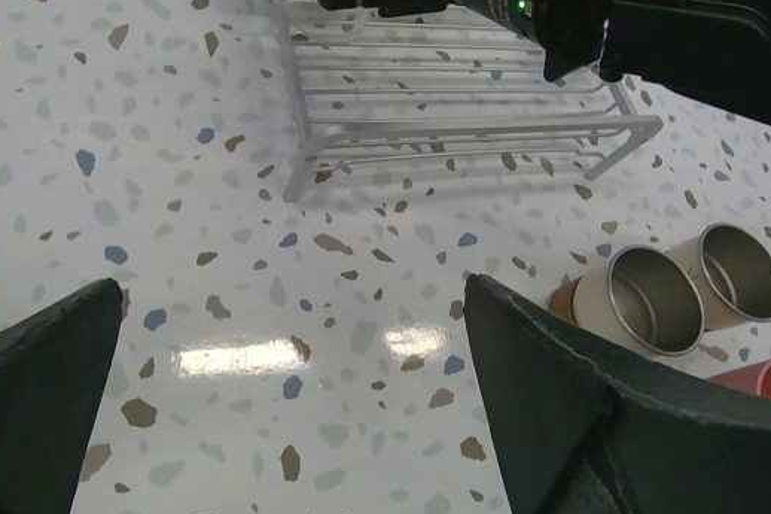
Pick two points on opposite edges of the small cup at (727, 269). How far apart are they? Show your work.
True span ≈ 7.5 cm
Endpoints: (706, 229), (755, 321)
Span in the image = √((755 - 706)² + (321 - 229)²) = 104 px
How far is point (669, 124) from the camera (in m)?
0.61
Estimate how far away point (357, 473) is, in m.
0.37
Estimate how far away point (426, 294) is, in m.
0.44
